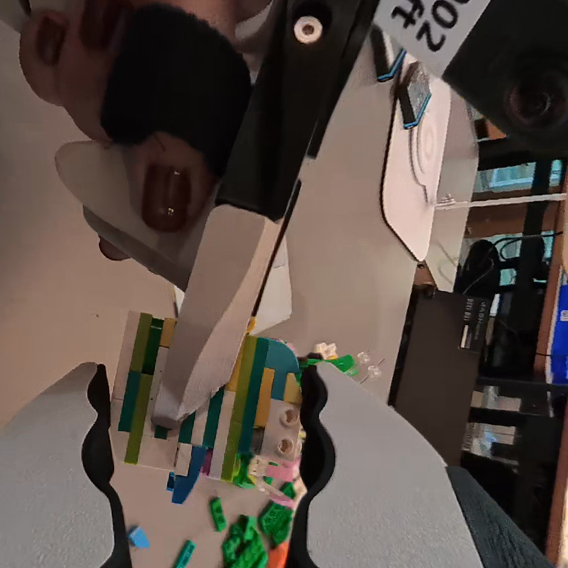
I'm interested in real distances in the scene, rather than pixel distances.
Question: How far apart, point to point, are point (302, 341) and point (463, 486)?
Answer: 32.0cm

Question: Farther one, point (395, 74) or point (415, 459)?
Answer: Point (395, 74)

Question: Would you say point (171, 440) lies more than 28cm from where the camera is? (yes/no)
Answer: No

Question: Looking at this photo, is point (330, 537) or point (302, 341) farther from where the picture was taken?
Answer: Point (302, 341)

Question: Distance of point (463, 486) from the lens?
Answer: 8.6cm

